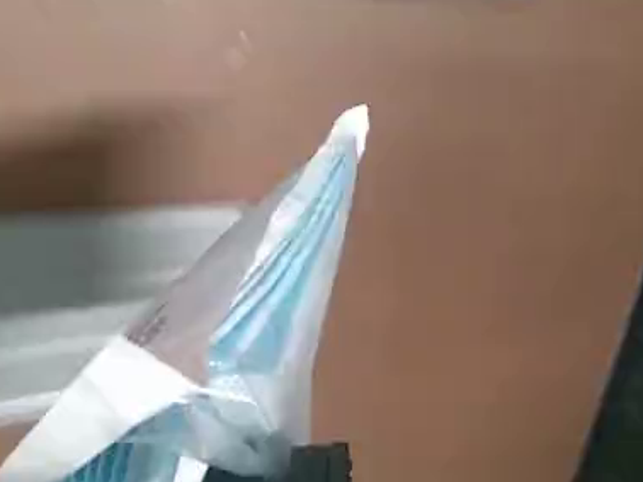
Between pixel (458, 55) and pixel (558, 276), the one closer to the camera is pixel (458, 55).
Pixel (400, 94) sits 20.8 in from the camera.
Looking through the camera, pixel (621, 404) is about 34.1 in away.
